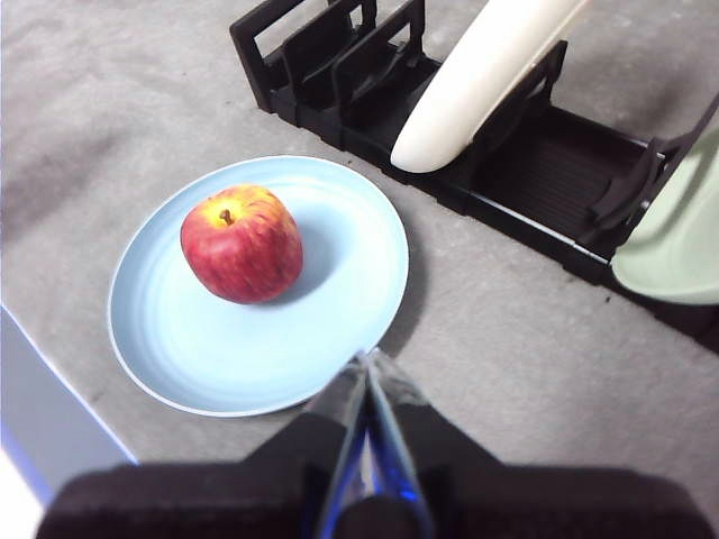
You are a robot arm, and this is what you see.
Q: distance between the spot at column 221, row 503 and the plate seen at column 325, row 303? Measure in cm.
28.1 centimeters.
